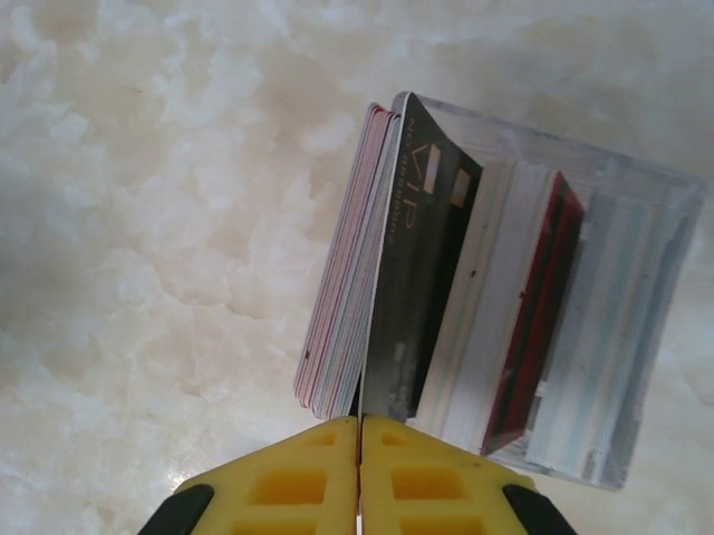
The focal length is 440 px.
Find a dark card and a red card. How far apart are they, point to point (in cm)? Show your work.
Dark card: pixel (424, 290), depth ≈ 11.2 cm
Red card: pixel (537, 323), depth ≈ 12.4 cm
Gap in the image plane ≈ 3.5 cm
Depth gap = 12.4 − 11.2 = 1.2 cm
Total distance = √(gap in the image plane² + depth gap²) = √(3.5² + 1.2²) = 3.7 cm
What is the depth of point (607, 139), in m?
0.183
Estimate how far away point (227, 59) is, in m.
0.209
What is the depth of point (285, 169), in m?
0.203
